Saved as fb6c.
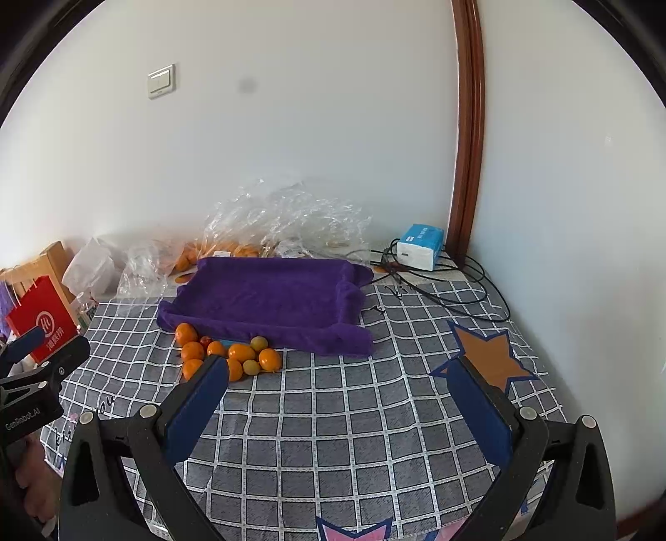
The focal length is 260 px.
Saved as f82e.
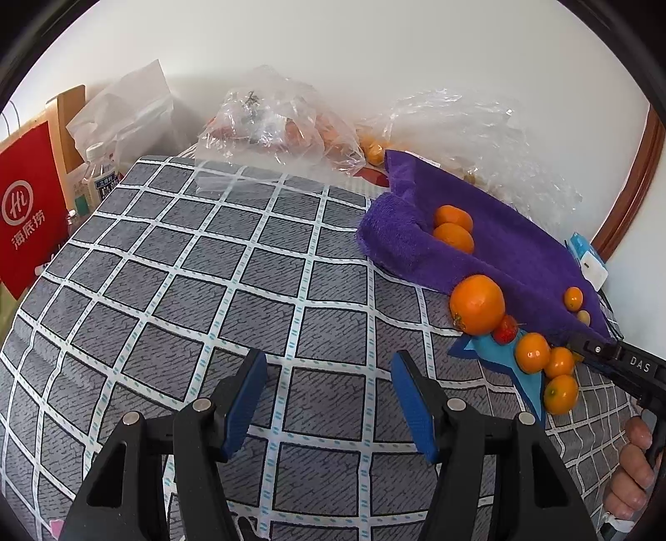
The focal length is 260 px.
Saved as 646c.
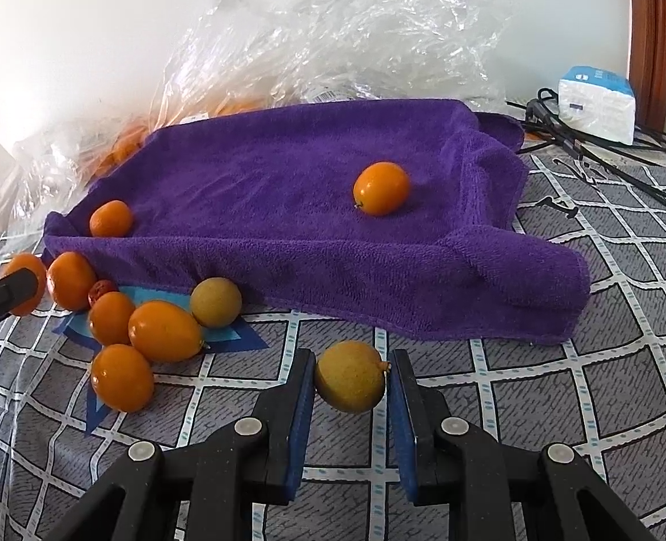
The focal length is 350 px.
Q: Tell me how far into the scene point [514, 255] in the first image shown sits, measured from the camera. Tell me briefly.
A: Approximately 47.0 cm.
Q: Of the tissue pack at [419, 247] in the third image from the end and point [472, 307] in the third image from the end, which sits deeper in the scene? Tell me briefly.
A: The tissue pack at [419, 247] in the third image from the end sits farther back.
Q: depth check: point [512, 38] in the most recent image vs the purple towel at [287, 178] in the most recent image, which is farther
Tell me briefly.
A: I think point [512, 38] in the most recent image.
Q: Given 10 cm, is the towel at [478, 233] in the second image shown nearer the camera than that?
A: no
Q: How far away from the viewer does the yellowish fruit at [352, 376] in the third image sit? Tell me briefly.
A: About 10.3 cm from the camera.
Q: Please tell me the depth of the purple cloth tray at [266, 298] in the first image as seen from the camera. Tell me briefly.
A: Depth: 48.7 cm.
